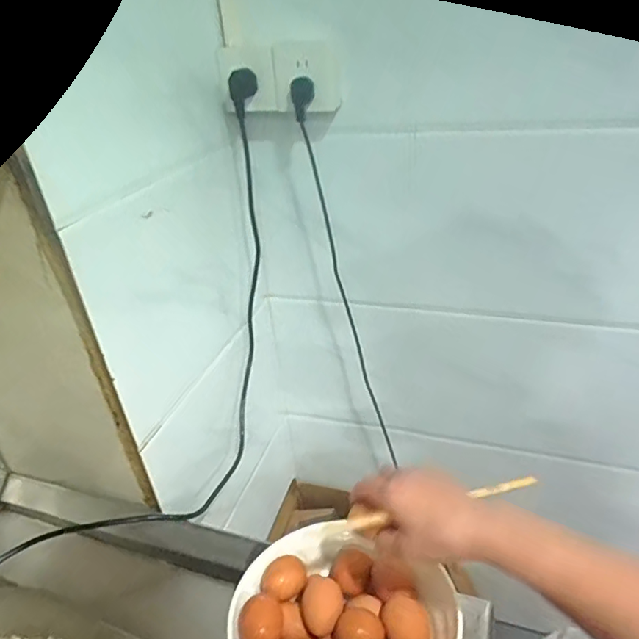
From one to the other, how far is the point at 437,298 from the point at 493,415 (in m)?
0.256

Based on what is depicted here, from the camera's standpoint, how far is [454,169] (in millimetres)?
748

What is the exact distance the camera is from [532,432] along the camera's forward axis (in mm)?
904

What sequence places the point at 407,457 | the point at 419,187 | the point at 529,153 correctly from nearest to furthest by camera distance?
the point at 529,153
the point at 419,187
the point at 407,457

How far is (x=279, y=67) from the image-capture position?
699 mm

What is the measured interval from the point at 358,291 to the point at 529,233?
1.256ft

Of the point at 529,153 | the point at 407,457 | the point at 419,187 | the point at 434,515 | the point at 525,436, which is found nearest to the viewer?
the point at 434,515

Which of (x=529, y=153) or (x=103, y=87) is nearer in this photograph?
(x=529, y=153)

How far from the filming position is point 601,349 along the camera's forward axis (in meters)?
0.764

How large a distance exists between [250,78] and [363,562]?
0.630m

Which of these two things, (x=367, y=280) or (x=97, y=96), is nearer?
(x=97, y=96)

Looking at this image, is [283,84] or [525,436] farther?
[525,436]

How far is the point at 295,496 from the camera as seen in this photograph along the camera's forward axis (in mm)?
1177

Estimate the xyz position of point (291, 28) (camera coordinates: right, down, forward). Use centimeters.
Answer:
(-3.7, -39.1, 67.2)

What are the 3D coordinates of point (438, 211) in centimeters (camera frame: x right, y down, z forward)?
(20.5, -18.6, 85.9)

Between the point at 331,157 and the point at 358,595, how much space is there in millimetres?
670

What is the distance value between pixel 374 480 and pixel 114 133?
585 mm

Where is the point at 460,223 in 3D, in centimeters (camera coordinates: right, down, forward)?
(24.1, -16.3, 85.2)

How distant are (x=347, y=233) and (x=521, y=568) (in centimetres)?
73.5

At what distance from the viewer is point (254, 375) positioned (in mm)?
1069

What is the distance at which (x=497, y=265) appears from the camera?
91.0cm

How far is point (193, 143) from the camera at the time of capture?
70.9 cm

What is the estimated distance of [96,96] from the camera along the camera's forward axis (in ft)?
2.316
